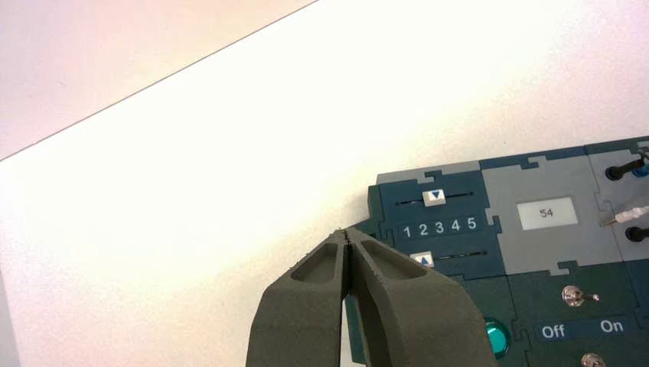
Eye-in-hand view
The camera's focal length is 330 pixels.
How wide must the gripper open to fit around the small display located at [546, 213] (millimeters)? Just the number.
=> 24
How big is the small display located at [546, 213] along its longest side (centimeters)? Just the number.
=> 5.0
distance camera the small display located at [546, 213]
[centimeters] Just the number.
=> 30.5
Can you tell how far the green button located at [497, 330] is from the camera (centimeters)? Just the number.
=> 27.9
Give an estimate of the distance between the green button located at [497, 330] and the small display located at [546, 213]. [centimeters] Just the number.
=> 11.7
